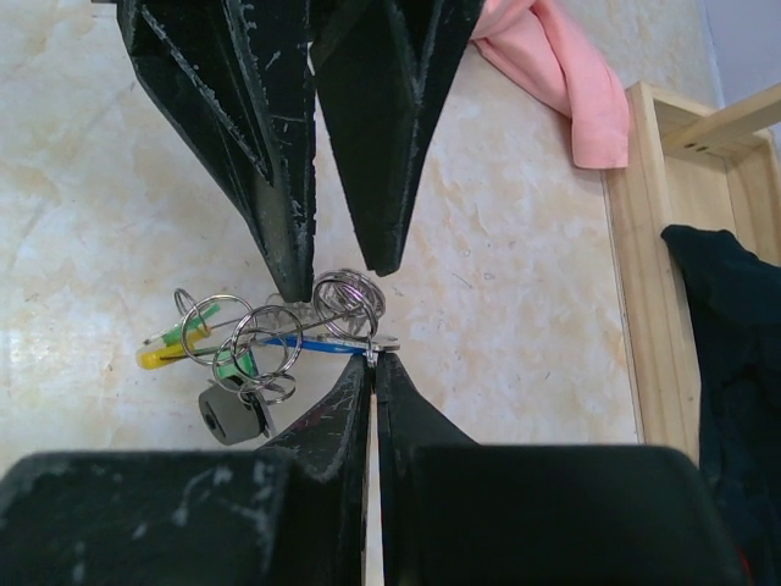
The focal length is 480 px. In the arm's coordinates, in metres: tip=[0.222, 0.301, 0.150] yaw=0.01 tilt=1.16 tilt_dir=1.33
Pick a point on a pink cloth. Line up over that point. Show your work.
Pink cloth: at (532, 42)
Going straight down, the gripper lands at: (258, 379)
Gap right in the image ≈ 0.197 m
Gap up in the image ≈ 0.276 m
Image right, in the arm's axes = (cos(yaw), sin(yaw)) = (cos(0.01), sin(0.01)) = (1.000, 0.010)
Image up, in the arm's axes = (-sin(yaw), cos(yaw)) = (-0.010, 1.000)
Move = gap right · image right + gap up · image up = 0.197 · (1.000, 0.010) + 0.276 · (-0.010, 1.000) = (0.194, 0.278) m
New position = tip + move = (0.222, 0.301) + (0.194, 0.278) = (0.416, 0.579) m
Length of the move = √(0.194² + 0.278²) = 0.339 m
Lined up before the move (within 0.02 m)? 0.339 ≥ 0.02, so no
